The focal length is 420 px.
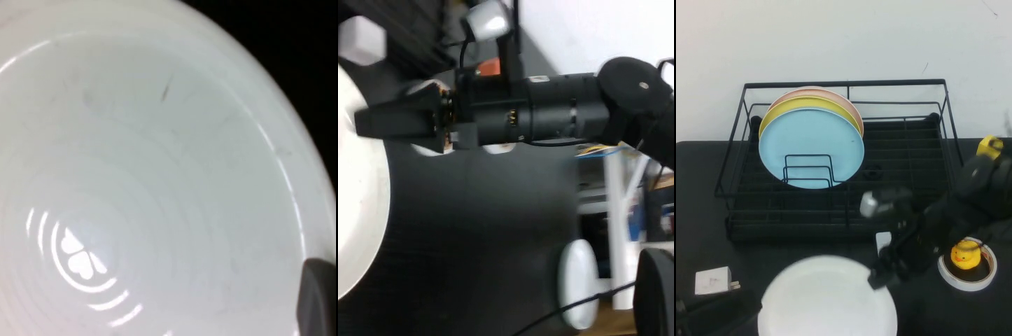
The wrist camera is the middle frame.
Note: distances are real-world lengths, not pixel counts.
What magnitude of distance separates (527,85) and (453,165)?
25.2 centimetres

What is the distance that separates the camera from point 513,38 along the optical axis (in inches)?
13.22

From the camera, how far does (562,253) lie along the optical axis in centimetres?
93.1

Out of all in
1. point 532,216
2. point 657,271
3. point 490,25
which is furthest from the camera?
point 532,216

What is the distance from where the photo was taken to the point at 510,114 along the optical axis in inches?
13.57

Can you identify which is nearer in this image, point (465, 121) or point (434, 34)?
point (465, 121)

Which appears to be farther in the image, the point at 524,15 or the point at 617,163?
the point at 617,163

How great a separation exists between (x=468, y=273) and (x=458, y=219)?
0.076 metres

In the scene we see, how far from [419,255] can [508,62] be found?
0.847 feet

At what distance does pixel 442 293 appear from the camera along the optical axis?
1.706 ft

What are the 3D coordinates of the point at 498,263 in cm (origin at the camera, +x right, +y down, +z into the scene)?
(-1.1, 15.0, 65.9)

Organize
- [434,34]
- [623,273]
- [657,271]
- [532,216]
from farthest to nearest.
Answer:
[623,273] → [532,216] → [434,34] → [657,271]

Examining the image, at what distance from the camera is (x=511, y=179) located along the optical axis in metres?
0.741

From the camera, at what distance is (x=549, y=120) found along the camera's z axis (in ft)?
1.159

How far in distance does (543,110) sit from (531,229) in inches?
18.62

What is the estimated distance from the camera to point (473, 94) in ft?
1.120

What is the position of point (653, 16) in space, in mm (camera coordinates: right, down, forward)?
(308, -317, 896)

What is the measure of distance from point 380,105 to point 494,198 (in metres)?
0.353

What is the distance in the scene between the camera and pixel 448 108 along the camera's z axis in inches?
13.95

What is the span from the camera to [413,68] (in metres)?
0.509

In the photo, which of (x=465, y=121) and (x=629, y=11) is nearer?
(x=465, y=121)

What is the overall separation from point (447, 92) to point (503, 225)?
37.4 centimetres

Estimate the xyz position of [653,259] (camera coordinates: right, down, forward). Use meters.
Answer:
(0.036, 0.022, 0.102)
